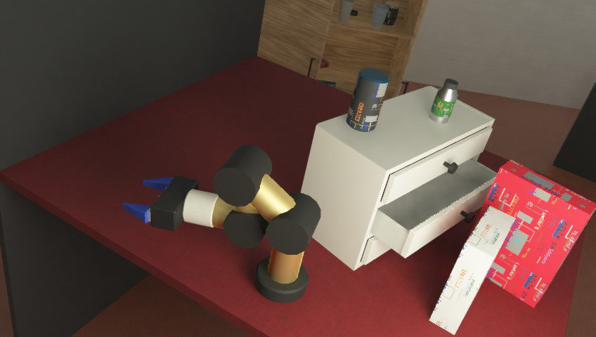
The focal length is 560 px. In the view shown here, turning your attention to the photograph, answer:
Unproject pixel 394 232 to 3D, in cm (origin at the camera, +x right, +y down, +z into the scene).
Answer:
(19.7, 13.1, 114.0)

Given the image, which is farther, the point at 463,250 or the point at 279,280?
the point at 279,280

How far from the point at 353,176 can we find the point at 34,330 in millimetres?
1116

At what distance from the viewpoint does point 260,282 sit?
1103mm

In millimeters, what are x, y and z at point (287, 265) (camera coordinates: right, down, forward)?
(-20, 188, 1080)

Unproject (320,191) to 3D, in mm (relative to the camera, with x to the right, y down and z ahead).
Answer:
(49, 50, 1229)

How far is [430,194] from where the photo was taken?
1347mm

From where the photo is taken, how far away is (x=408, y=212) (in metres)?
1.270

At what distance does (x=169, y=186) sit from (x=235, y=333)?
3.201 ft

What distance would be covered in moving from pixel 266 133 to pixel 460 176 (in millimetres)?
564

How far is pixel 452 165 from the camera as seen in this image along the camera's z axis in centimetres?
122.3

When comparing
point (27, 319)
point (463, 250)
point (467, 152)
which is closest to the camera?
point (463, 250)

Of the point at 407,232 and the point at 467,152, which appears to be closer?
the point at 407,232

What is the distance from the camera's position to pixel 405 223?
1.233 m

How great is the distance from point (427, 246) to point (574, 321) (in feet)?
4.461

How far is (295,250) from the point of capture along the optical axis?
1035 millimetres

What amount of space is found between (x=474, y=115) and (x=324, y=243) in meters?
0.489

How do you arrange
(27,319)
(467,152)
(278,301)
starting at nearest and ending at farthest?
(278,301)
(467,152)
(27,319)

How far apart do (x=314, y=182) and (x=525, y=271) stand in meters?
0.499

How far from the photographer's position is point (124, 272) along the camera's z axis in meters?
1.944

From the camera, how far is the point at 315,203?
107.1cm

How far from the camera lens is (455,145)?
4.105 feet

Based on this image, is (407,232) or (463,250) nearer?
(463,250)
